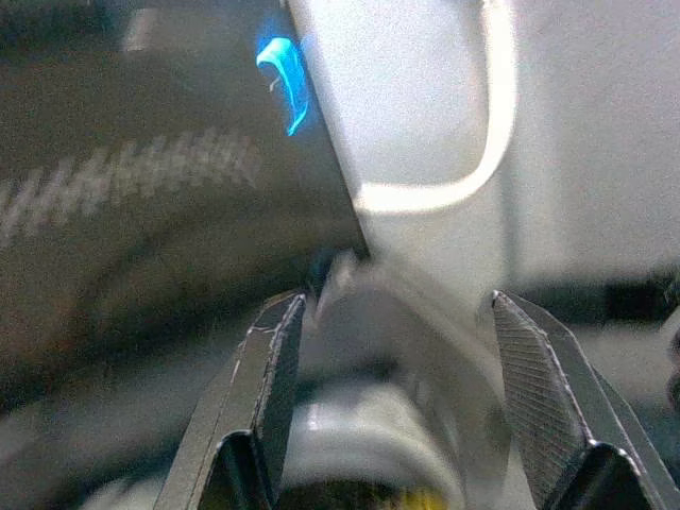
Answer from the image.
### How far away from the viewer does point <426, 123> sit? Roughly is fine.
Approx. 0.60 m

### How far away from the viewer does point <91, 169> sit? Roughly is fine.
Approx. 0.35 m

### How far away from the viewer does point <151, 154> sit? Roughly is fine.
Approx. 0.36 m

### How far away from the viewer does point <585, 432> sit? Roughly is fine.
Approx. 0.07 m

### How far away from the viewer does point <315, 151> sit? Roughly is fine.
Approx. 0.39 m

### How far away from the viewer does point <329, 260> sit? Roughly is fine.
Approx. 0.42 m

